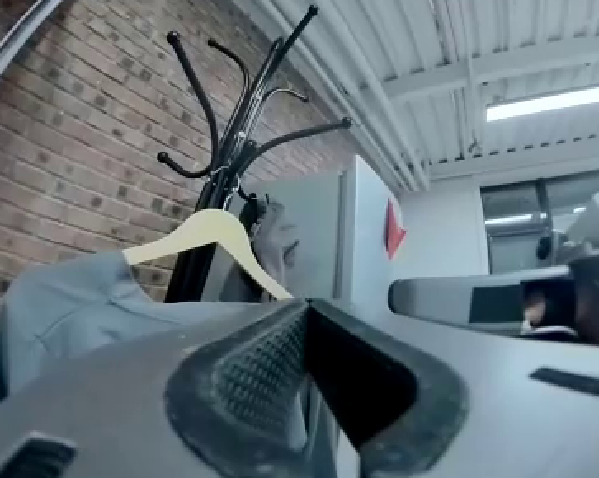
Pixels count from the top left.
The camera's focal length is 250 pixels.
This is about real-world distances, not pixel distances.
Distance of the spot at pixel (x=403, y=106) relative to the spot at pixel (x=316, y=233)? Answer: roughly 221.4cm
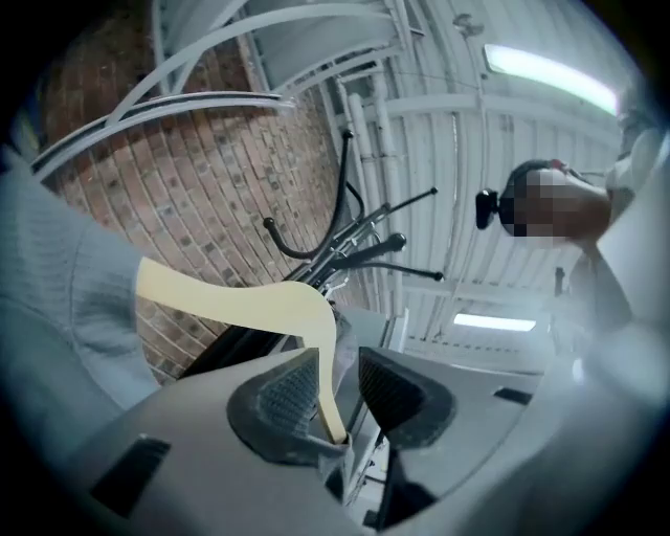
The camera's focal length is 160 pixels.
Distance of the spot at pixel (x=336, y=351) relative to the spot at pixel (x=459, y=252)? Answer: roughly 191.8cm
